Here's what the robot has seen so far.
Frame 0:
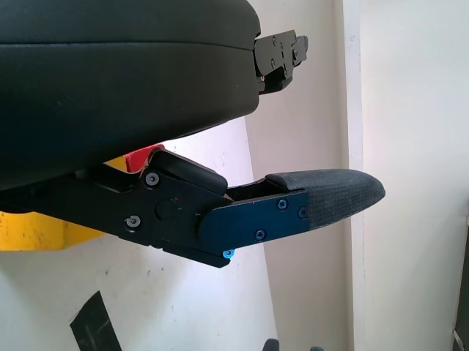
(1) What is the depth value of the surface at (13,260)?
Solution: 15.3 centimeters.
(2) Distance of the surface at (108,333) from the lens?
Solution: 21.2 centimeters.
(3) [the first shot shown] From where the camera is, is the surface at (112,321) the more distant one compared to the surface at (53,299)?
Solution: Yep.
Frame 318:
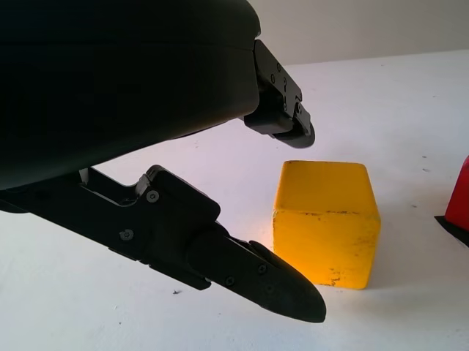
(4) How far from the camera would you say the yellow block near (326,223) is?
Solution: 13.9 centimeters.
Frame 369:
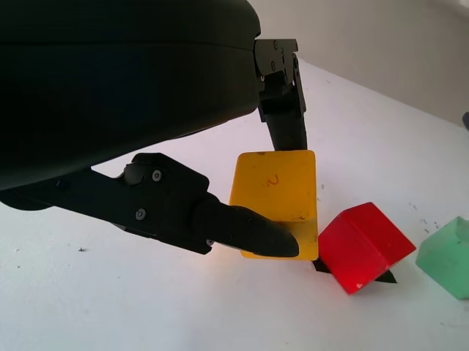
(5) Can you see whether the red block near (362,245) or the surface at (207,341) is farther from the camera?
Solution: The red block near (362,245).
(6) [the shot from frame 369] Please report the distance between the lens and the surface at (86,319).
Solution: 15.5 centimeters.
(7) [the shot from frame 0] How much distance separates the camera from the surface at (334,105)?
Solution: 60.5 centimeters.
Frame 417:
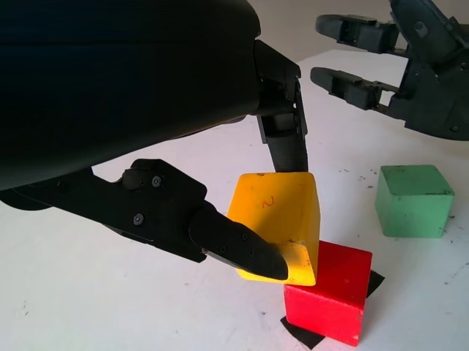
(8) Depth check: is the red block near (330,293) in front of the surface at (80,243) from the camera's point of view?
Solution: Yep.
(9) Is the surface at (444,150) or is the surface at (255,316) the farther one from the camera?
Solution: The surface at (444,150).
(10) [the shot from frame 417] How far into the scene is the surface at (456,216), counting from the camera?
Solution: 26.9 centimeters.
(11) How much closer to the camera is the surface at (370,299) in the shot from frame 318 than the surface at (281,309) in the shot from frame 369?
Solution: 3.6 centimeters.
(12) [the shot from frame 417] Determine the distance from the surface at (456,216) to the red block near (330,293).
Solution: 18.1 centimeters.
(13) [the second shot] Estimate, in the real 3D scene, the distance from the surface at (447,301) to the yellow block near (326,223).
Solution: 8.5 centimeters.
